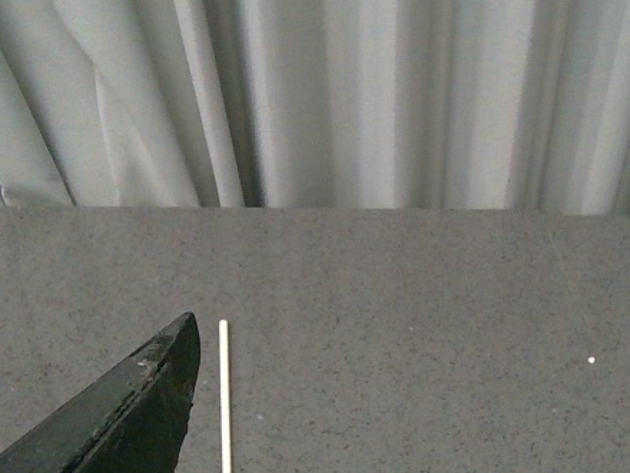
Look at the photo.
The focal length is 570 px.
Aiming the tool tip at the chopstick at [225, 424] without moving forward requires 12.0cm left and 28.6cm down.
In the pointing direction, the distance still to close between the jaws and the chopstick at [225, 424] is 20.5cm.
